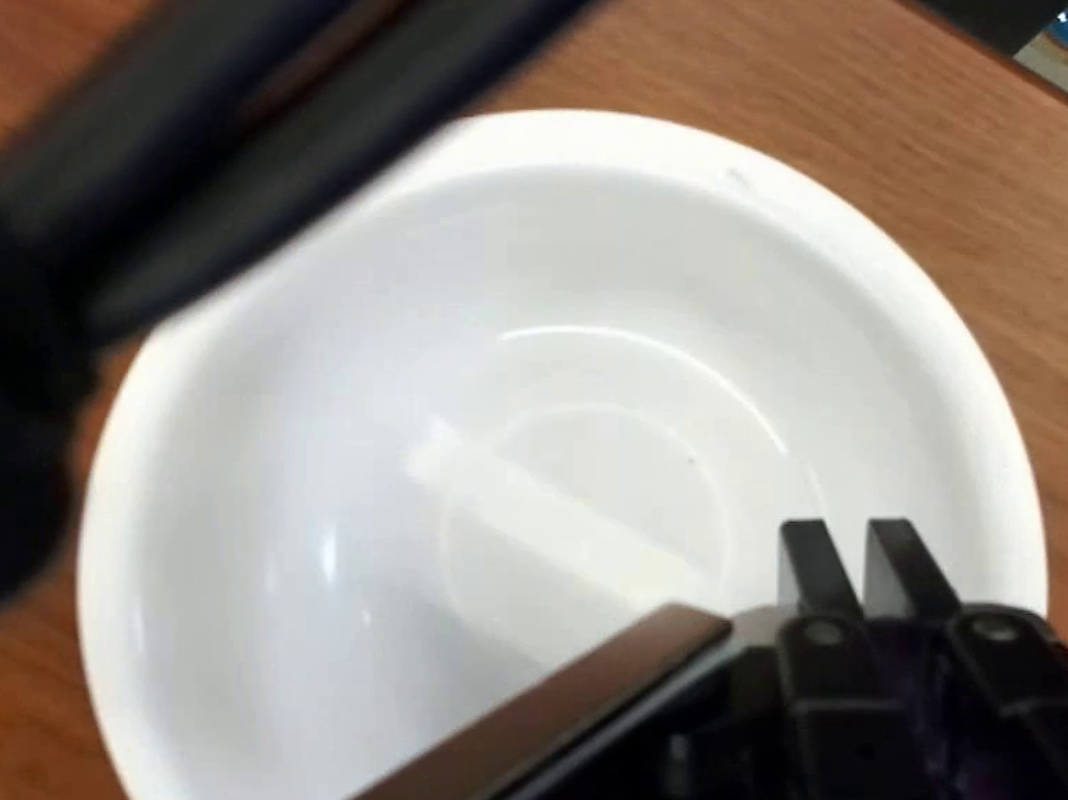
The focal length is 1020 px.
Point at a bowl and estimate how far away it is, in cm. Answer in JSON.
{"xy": [595, 356], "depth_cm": 27.4}
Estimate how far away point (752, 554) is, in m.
0.28
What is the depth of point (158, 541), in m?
0.23
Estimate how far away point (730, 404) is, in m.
0.28
